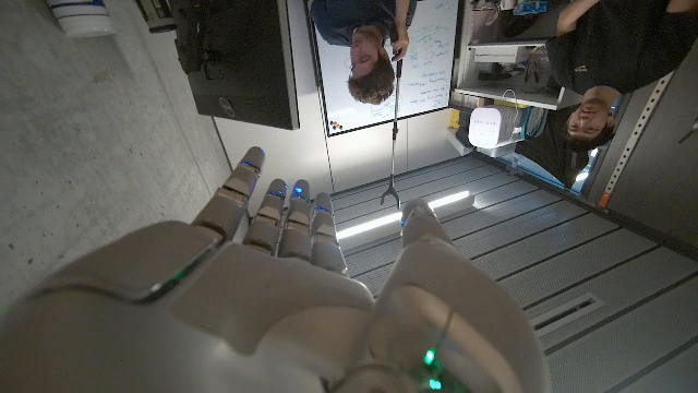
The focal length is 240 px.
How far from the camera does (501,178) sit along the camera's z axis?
2.30m

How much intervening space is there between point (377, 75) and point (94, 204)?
105.7 centimetres

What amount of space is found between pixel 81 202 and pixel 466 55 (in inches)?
96.82

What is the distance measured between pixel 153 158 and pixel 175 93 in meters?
0.58

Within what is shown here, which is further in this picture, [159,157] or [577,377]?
[577,377]

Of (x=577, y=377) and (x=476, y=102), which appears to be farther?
(x=476, y=102)

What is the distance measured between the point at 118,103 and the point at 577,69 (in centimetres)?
200.6

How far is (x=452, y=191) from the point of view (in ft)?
7.39

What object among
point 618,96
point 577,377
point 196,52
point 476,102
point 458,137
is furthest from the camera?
point 458,137

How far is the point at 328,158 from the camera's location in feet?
7.64

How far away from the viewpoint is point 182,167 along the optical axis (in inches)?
43.52

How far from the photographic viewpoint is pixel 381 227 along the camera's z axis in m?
1.93

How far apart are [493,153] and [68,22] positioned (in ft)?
8.37

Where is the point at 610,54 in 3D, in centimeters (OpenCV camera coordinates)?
(124.5, -64.1, 113.3)

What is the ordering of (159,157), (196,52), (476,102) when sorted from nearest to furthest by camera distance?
(196,52) → (159,157) → (476,102)

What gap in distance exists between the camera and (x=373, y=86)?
1.11m

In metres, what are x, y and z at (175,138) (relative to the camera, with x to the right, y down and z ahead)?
(-0.776, -0.272, 1.109)

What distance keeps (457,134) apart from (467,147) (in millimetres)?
160

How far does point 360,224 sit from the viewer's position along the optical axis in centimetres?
211.1

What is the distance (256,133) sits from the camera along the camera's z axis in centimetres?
205.1

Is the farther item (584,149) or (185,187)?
(584,149)

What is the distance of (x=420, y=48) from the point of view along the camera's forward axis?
6.146 feet

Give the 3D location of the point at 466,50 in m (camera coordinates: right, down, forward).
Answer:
(1.010, -1.159, 2.001)
